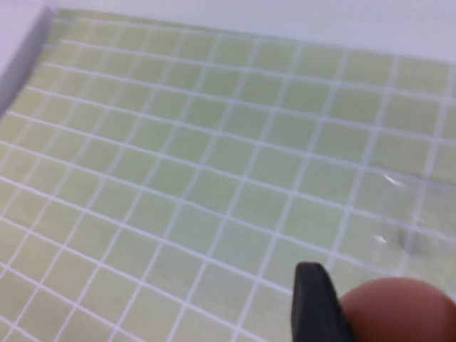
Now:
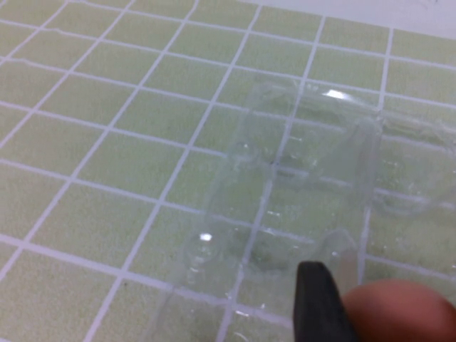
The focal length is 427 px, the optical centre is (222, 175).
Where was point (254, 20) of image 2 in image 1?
[387, 75]
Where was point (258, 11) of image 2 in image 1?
[391, 66]
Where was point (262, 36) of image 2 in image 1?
[394, 92]
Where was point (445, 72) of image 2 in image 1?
out of view
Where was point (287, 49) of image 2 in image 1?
[415, 103]
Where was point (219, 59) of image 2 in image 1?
[359, 119]
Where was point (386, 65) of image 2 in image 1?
out of view
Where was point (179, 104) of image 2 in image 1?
[332, 163]
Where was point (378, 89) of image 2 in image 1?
out of view
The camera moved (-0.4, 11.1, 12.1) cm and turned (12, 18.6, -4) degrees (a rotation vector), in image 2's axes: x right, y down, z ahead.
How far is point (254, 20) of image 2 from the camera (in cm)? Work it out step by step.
Match in image 1: (387, 75)
Lens distortion: small
Without the rotation = (387, 75) rotated by (-12, -18.6, 4) degrees = (241, 176)
Disparity in y = 176 - 20 = 156 px
Pixels from centre = 176 - 175 = 1 px
Depth = (focal length · move down - pixels from centre · move ahead) / disparity = (427 · 11.1 - 1 · 12.1) / 156 = (4739.7 - 12.1) / 156 = 4727.6 / 156 = 30.3 cm
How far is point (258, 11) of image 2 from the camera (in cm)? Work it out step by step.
Match in image 1: (391, 66)
Lens distortion: small
Without the rotation = (391, 66) rotated by (-12, -18.6, 4) degrees = (245, 169)
Disparity in y = 169 - 11 = 158 px
Pixels from centre = 169 - 175 = -6 px
Depth = (focal length · move down - pixels from centre · move ahead) / disparity = (427 · 11.1 - (-6) · 12.1) / 158 = (4739.7 - (-72.6)) / 158 = 4812.3 / 158 = 30.5 cm
